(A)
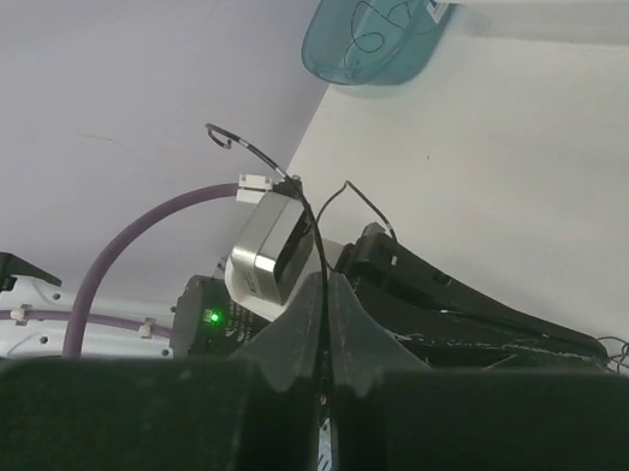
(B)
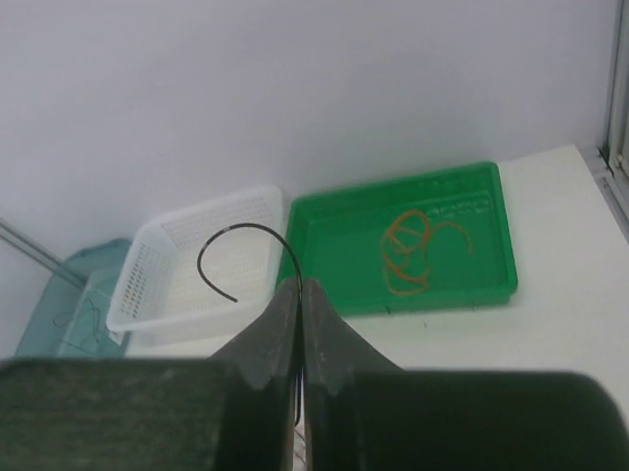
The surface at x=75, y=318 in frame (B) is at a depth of 101 centimeters.
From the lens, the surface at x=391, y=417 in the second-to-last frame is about 3 centimeters away.
